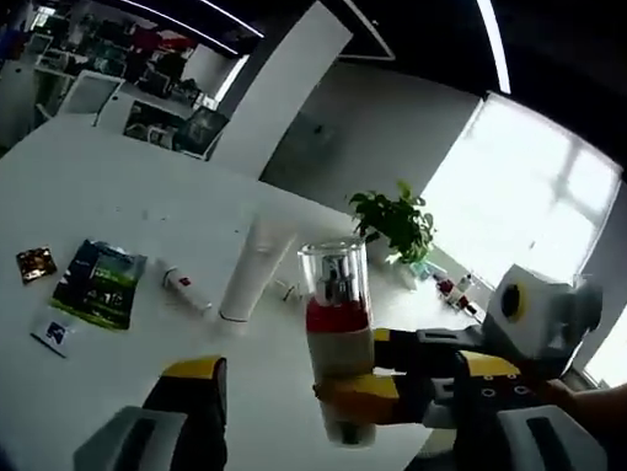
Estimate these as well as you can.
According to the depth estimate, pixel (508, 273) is 5.8 inches from the camera.
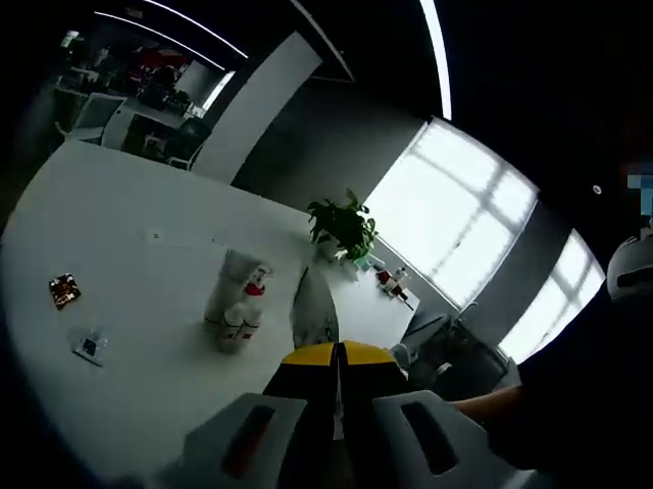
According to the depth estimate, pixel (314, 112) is 120.9 inches from the camera.
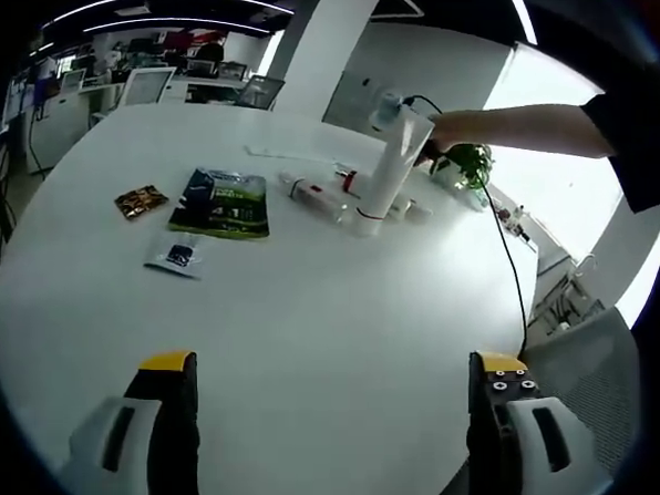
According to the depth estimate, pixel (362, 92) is 114.2 inches from the camera.
